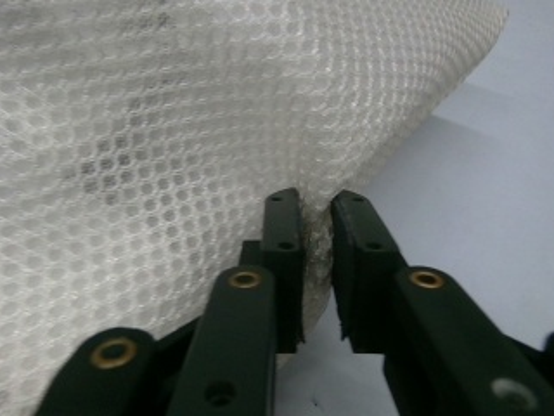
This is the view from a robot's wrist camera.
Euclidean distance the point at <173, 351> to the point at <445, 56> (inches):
5.1
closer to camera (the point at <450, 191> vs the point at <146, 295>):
point at <146, 295>
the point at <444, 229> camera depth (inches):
5.9
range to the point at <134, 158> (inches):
4.6
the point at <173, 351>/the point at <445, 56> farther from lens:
point at <445, 56>
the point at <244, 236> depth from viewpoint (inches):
4.7
